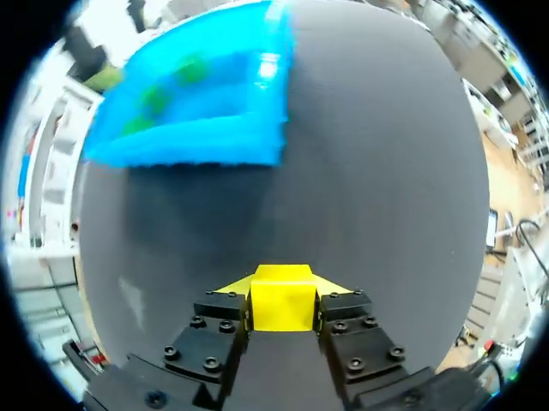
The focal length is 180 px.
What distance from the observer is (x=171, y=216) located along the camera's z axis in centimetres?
15.3

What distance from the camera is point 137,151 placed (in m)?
0.105

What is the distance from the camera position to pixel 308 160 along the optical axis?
0.456ft

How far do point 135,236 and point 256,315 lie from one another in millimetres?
178

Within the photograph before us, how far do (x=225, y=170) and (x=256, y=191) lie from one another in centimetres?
3.5

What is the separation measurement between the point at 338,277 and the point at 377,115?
0.483 ft

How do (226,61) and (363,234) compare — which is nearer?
(363,234)

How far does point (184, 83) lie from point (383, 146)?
0.226 meters

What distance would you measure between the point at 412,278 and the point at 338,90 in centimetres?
18.6

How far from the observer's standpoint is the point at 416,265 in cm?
12.0

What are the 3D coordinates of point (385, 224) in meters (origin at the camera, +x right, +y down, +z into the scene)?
(0.082, 0.012, 0.127)

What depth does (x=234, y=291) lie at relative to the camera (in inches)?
3.38

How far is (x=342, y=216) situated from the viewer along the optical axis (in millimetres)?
133

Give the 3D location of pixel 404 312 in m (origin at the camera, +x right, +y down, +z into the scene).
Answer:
(0.112, 0.095, 0.118)

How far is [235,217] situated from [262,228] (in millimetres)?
24

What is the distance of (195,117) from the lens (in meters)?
0.153

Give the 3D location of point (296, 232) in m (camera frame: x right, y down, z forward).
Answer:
(0.010, 0.018, 0.137)

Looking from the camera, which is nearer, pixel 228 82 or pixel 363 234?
pixel 363 234

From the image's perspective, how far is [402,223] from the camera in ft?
0.411

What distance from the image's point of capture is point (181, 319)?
145mm
